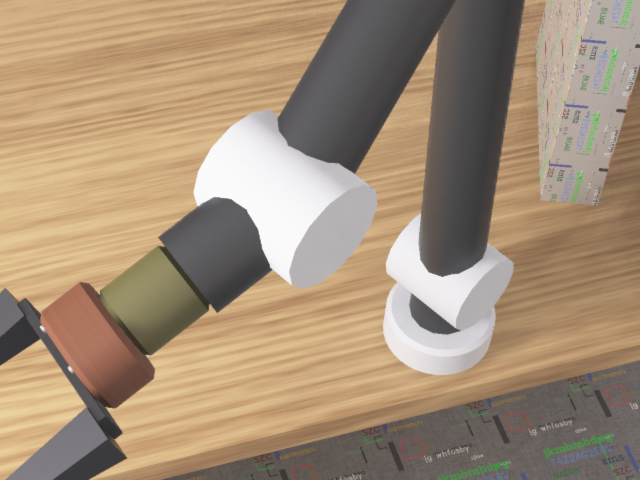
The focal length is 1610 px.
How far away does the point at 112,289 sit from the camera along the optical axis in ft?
2.91

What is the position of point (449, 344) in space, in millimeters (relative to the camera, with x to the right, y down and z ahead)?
(107, 86, 1328)

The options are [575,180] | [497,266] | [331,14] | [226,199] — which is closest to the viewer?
[226,199]

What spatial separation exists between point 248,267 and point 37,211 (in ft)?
1.94

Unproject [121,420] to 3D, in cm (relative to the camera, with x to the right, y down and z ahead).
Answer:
(-16.1, 14.6, 130.4)

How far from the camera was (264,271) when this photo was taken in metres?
0.90

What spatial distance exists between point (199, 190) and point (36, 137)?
622mm

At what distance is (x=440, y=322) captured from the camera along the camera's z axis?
1.32m

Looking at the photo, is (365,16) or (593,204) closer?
(365,16)

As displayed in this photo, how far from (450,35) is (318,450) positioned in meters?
1.14

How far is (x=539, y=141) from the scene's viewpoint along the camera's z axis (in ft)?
4.99

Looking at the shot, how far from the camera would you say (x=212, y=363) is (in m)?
1.34

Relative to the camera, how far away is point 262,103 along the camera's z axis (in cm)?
153.5

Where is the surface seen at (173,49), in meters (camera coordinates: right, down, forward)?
(-0.143, -0.186, 1.573)

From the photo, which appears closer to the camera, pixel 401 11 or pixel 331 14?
pixel 401 11

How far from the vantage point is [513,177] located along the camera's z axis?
1.50 meters

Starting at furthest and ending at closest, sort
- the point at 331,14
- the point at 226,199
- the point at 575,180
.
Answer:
the point at 331,14 > the point at 575,180 > the point at 226,199

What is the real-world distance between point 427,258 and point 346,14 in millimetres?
394

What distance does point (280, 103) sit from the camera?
1537mm

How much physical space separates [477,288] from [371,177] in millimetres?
248

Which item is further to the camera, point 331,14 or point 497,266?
point 331,14

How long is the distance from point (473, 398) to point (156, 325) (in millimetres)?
539

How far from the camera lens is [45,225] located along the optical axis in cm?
142.6
